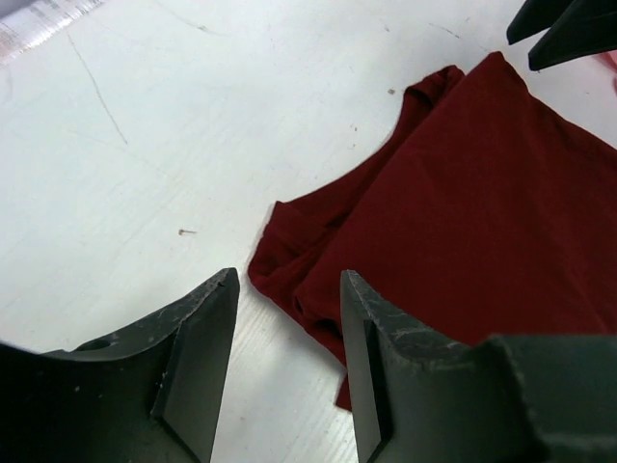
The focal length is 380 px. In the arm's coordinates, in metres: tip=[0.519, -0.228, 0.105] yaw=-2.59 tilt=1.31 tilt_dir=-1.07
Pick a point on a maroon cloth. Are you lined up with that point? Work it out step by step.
Maroon cloth: pixel (478, 221)
Where the gripper would land if lowered straight down: (264, 320)
Error right in the picture: about 0.136 m
Error up in the picture: about 0.065 m
Picture right, in the arm's axes = (cos(yaw), sin(yaw)) = (cos(-2.59), sin(-2.59)) = (-0.852, -0.524)
Picture up, in the arm's axes = (-sin(yaw), cos(yaw)) = (0.524, -0.852)
Move = error right * picture right + error up * picture up = 0.136 * (-0.852, -0.524) + 0.065 * (0.524, -0.852) = (-0.082, -0.127) m
New position = tip + move = (0.519, -0.228) + (-0.082, -0.127) = (0.437, -0.355) m
Distance to move = sqrt((-0.082)^2 + (-0.127)^2) = 0.151 m
Lined up (within 0.02 m)? 0.151 >= 0.02, so no
